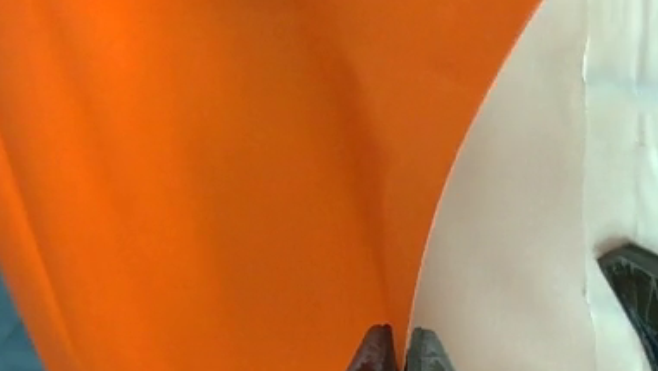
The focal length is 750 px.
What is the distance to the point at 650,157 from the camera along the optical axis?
0.211 meters

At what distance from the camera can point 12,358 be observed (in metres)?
0.369

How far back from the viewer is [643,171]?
0.213 meters

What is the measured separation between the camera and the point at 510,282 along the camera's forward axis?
24.1cm

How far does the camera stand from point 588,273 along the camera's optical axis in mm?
234

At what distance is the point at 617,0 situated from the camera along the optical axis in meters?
0.197

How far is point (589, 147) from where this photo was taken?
0.219 metres

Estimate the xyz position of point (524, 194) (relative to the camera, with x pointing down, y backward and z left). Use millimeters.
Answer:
(3, -230, -62)

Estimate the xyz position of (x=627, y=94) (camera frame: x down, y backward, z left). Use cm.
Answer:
(-2.6, -20.7, -8.5)

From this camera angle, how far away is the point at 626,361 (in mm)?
237

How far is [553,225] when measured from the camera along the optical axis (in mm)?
232
